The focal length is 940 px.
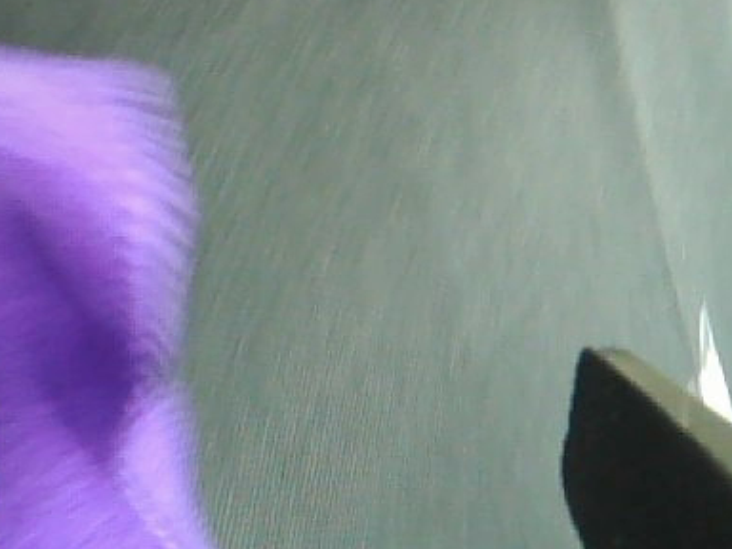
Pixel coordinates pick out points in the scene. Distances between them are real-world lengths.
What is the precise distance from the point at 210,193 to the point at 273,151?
2.2cm

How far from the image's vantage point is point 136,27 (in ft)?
0.577

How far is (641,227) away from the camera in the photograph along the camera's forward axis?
1.218 feet

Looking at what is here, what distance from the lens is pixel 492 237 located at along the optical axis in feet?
0.931

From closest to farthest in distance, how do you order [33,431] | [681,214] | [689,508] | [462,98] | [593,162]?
[689,508]
[33,431]
[462,98]
[593,162]
[681,214]

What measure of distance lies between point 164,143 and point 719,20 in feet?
1.129

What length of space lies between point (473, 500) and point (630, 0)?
0.203m

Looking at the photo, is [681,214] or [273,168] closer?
[273,168]

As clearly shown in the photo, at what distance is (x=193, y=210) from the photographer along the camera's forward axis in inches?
7.44

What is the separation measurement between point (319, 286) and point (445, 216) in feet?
0.187

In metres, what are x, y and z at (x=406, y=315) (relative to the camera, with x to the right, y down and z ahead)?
(0.010, 0.010, 0.250)

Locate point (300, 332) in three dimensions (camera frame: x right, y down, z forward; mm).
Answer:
(-15, 13, 216)

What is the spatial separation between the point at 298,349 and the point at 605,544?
10.8cm

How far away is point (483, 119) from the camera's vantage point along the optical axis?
279 mm

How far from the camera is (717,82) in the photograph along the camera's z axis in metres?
0.444

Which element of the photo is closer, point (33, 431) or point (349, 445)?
point (33, 431)

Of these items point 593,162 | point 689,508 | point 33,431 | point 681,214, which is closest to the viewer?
point 689,508

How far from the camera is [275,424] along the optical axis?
0.689 feet

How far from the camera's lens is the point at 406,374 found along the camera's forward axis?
25.0 cm

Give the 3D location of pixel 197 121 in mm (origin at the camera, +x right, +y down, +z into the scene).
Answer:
(-35, -31, 189)

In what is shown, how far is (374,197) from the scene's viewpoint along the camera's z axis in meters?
0.238

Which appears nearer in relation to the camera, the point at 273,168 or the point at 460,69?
the point at 273,168

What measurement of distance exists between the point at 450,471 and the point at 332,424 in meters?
0.054
